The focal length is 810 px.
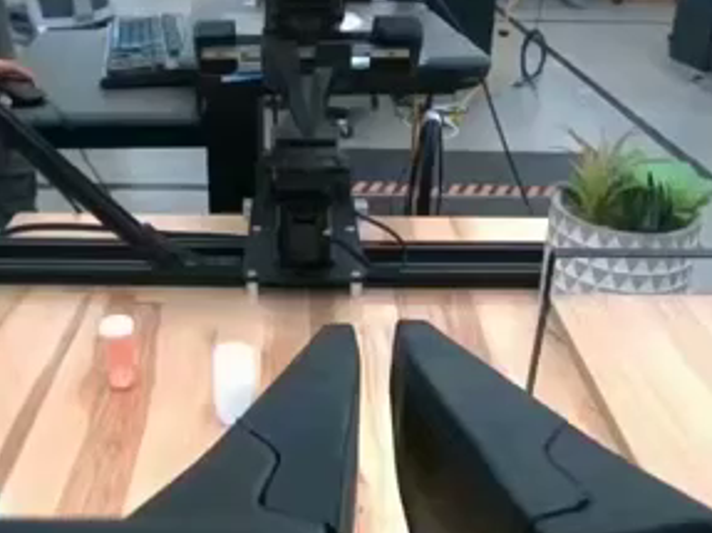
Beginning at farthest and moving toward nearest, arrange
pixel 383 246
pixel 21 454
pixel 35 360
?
1. pixel 383 246
2. pixel 35 360
3. pixel 21 454

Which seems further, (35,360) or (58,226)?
(58,226)

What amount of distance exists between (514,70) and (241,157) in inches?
148.48

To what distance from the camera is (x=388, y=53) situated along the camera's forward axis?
26.22 inches

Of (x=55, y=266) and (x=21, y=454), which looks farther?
(x=55, y=266)

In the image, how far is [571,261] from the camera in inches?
29.25

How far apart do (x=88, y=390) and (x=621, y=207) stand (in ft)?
1.62

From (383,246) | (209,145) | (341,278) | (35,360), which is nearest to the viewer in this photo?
(35,360)

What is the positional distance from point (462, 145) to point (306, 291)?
8.948ft

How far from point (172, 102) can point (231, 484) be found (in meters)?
1.03

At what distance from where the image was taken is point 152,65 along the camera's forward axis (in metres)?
1.08

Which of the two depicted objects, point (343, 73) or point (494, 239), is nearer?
point (343, 73)

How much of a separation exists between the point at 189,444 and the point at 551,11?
213.59 inches

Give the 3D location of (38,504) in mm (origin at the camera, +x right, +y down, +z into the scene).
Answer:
(-223, 166, 557)

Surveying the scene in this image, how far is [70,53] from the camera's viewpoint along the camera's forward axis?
122.5cm

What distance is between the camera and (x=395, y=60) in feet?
2.21

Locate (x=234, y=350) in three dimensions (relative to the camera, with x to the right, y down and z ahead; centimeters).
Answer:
(-10.7, 7.3, 70.1)

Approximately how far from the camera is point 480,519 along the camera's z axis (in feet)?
0.25

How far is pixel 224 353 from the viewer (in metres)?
0.70

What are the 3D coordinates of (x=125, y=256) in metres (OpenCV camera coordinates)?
(-0.255, -0.011, 0.871)

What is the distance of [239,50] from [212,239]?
29.6 cm

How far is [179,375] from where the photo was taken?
0.70 meters

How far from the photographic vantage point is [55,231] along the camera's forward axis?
914 millimetres
